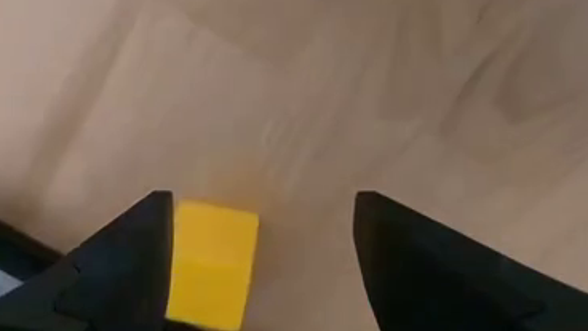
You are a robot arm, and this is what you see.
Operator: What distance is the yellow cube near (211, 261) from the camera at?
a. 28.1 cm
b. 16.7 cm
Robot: b. 16.7 cm
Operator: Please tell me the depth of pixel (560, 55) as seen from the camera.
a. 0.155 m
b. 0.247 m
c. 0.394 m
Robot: a. 0.155 m
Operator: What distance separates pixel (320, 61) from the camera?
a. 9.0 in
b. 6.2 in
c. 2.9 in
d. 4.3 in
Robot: b. 6.2 in
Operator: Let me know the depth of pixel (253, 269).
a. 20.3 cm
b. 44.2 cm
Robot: a. 20.3 cm
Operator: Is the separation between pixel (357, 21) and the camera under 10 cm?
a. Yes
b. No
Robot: b. No
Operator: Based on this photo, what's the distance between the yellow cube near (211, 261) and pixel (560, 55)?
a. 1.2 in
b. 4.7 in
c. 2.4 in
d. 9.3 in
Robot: b. 4.7 in
